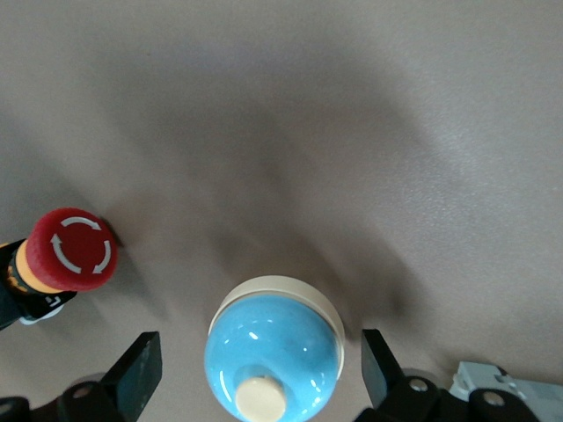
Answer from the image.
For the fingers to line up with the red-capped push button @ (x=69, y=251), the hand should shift eight centimetres left.
